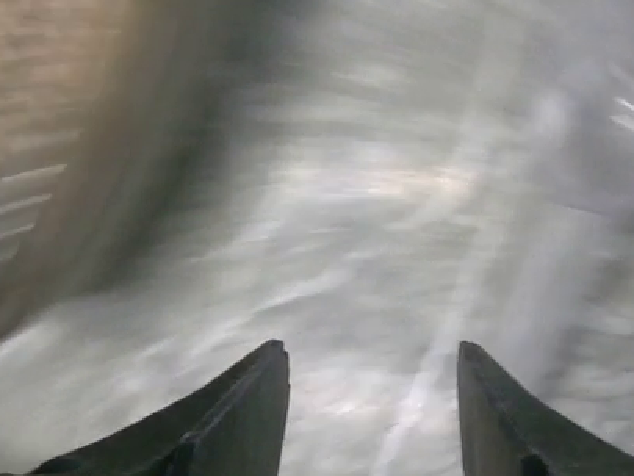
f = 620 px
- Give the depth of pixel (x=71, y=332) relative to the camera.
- I'd estimate 372 mm.
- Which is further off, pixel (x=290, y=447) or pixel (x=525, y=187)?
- My answer is pixel (x=290, y=447).
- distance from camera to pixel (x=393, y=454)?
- About 285 mm from the camera.
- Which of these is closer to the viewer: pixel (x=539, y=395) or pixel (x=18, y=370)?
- Pixel (x=539, y=395).
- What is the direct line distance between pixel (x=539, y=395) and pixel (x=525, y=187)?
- It's about 91 mm.
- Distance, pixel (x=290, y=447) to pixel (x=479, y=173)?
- It comes to 165 mm.
